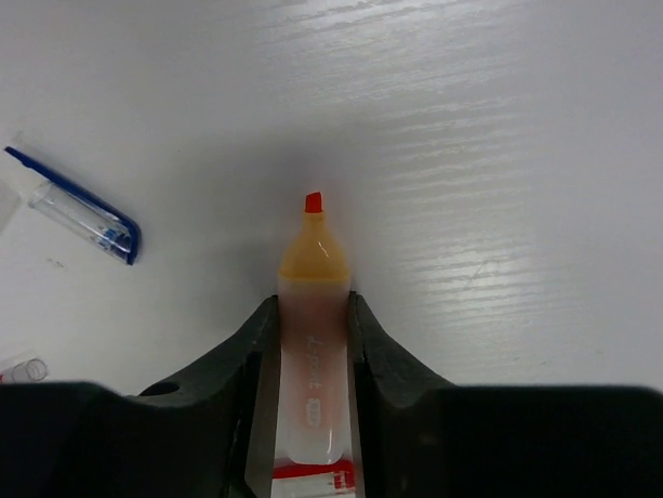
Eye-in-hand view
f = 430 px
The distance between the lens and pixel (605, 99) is 12.4 centimetres.
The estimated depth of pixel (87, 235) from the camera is 14.3 centimetres.
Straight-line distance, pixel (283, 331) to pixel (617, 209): 11.5 centimetres.
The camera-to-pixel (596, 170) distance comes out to 13.1 centimetres.
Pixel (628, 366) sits 15.5 centimetres from the camera.
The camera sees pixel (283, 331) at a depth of 14.4 centimetres.
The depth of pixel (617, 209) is 13.5 centimetres.
